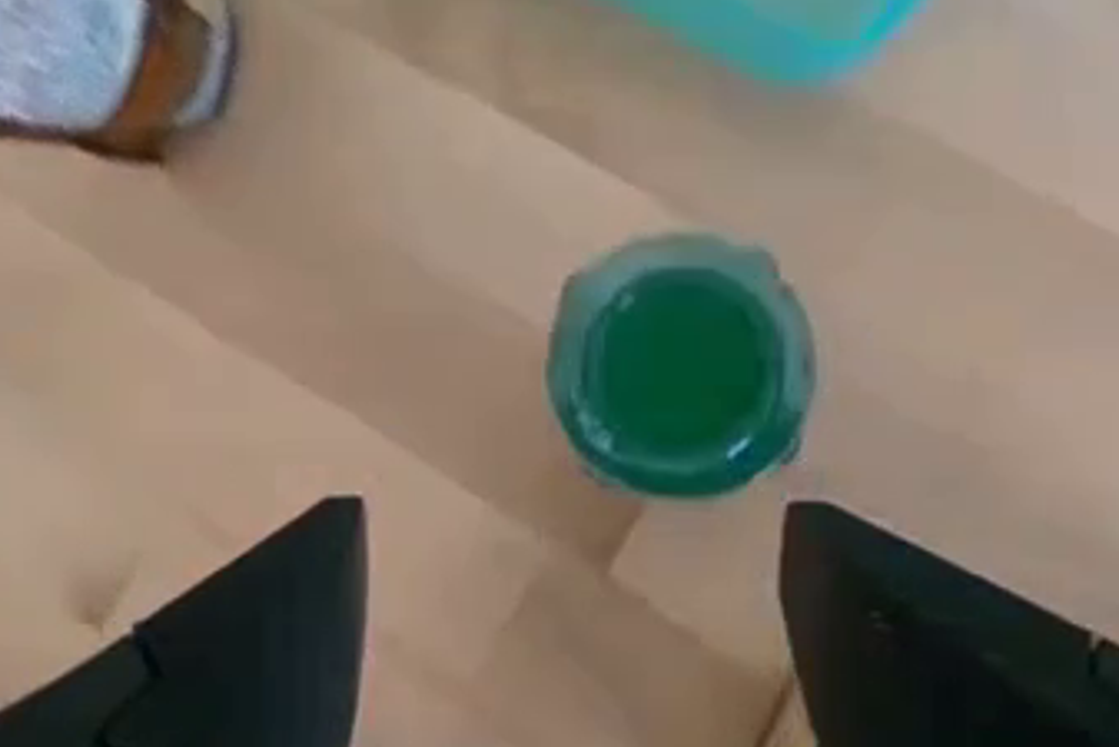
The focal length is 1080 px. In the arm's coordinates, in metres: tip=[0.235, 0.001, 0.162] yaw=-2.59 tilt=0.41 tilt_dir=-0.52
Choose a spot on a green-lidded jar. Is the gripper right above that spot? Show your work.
Green-lidded jar: pixel (679, 373)
Where the gripper would land: (635, 476)
Gap right in the image ≈ 0.007 m
Gap up in the image ≈ 0.017 m
Image right, in the arm's axes = (cos(yaw), sin(yaw)) = (cos(-2.59), sin(-2.59)) = (-0.852, -0.524)
Image up, in the arm's axes = (-sin(yaw), cos(yaw)) = (0.524, -0.852)
Move = gap right * image right + gap up * image up = 0.007 * (-0.852, -0.524) + 0.017 * (0.524, -0.852) = (0.003, -0.018) m
Target = tip + move = (0.235, 0.001) + (0.003, -0.018) = (0.238, -0.017) m
Distance to move = sqrt(0.003^2 + (-0.018)^2) = 0.018 m
Lined up (within 0.02 m)? 0.018 < 0.02, so yes
